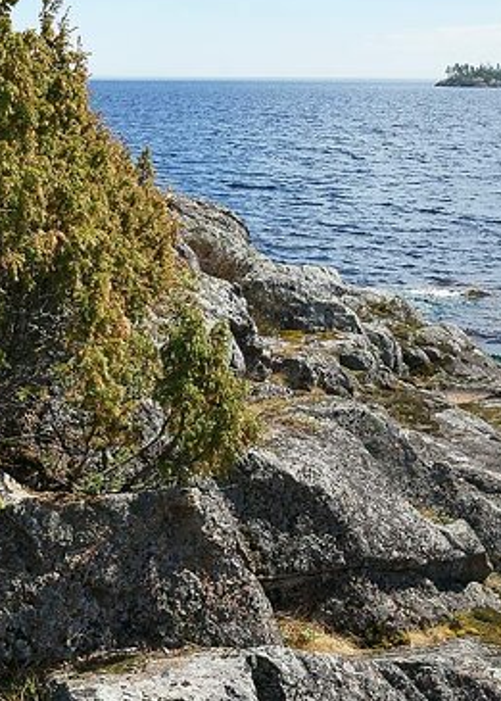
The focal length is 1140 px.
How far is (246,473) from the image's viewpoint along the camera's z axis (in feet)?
42.4

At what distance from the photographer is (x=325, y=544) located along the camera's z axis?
1282 cm

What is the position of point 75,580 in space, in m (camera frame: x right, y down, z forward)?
(-1.64, 2.16, 10.62)

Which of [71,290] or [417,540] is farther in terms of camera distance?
[417,540]

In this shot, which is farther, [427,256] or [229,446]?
[427,256]

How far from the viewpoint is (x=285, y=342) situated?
24409mm

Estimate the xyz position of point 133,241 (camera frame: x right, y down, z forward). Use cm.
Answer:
(-142, -131, 1401)

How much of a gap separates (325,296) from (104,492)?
18.4 metres

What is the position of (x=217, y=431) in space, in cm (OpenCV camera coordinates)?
(-33, 82, 1151)

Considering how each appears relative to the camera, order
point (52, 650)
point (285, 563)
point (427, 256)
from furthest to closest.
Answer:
1. point (427, 256)
2. point (285, 563)
3. point (52, 650)

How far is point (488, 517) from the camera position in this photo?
15376 millimetres

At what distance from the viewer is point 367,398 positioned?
20557mm

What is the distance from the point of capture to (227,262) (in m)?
28.8

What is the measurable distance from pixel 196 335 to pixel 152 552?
2261 millimetres

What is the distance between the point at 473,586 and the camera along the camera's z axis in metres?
14.1

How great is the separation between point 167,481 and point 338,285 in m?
24.7

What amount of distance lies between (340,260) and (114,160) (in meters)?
50.9

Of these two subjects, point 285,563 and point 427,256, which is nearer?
point 285,563

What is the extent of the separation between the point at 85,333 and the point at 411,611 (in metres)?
5.13

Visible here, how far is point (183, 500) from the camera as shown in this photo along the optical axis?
11346 millimetres

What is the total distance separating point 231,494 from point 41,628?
3048mm

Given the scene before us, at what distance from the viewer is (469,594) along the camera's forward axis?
45.8 ft

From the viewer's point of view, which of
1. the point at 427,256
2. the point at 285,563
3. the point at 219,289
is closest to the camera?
the point at 285,563
